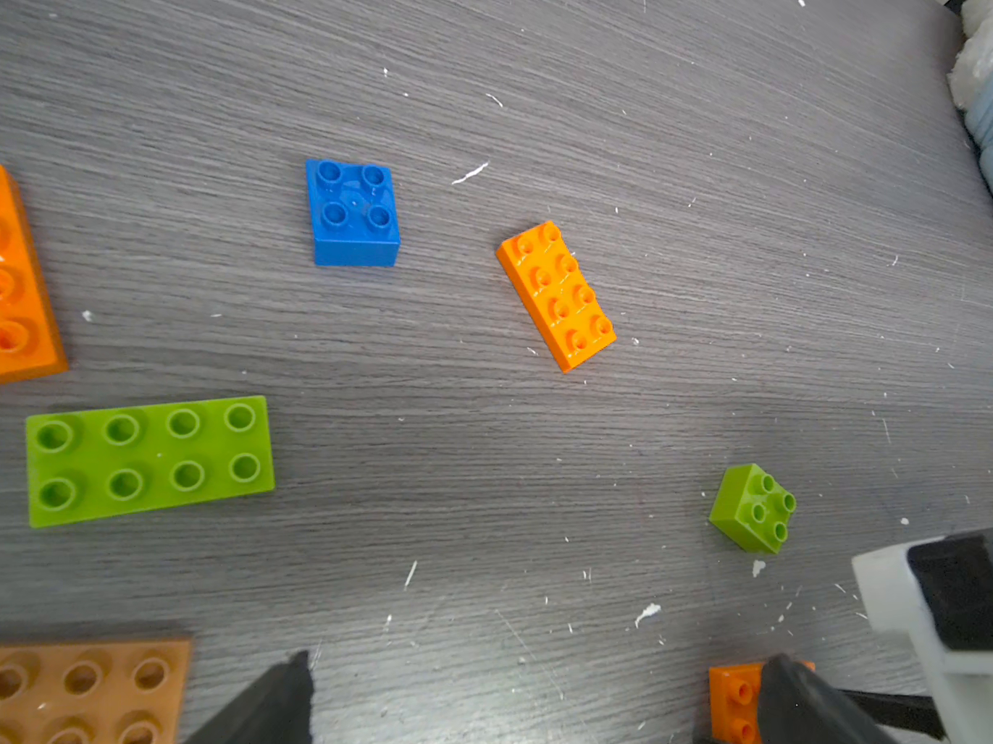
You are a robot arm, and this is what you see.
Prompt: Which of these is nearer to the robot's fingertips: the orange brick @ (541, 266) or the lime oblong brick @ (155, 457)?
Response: the lime oblong brick

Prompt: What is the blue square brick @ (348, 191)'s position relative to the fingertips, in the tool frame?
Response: 6.9 centimeters left / 7.7 centimeters up / 14.3 centimeters forward

